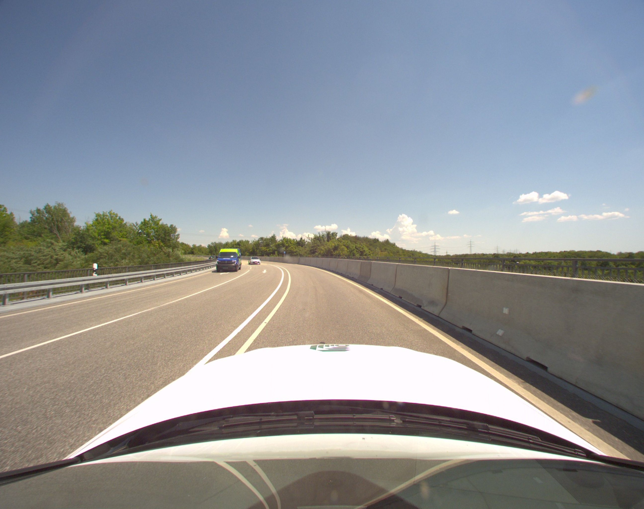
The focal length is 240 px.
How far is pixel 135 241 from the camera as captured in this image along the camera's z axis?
172 feet

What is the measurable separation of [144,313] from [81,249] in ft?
195

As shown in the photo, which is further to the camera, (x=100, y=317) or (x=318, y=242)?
(x=318, y=242)

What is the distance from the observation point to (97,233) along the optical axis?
51329 mm

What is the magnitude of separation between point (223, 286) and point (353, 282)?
6900mm

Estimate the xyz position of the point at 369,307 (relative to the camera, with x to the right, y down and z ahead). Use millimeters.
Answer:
(1216, 1529, 6879)

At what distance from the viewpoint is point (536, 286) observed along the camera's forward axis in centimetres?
332

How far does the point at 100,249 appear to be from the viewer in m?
45.7

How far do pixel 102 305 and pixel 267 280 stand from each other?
8.45 metres

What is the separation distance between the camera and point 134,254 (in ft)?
148

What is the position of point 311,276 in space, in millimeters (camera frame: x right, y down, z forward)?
(-1100, 1701, 17427)

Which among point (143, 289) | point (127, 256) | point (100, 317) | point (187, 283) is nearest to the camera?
point (100, 317)

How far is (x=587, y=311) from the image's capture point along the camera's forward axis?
2655mm

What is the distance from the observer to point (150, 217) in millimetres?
56075

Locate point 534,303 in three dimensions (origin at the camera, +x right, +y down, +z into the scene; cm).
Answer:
(287, 68, 333)

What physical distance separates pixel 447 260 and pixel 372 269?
11.5 feet

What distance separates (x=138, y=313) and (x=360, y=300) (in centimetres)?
653

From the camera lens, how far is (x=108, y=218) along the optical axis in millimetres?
53954

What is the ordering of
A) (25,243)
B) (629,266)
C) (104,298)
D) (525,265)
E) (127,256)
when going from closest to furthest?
1. (629,266)
2. (525,265)
3. (104,298)
4. (127,256)
5. (25,243)

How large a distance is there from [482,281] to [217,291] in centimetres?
1025

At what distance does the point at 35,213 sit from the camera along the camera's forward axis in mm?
59643

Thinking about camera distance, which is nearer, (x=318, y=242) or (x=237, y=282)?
(x=237, y=282)

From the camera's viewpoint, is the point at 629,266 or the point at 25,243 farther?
the point at 25,243
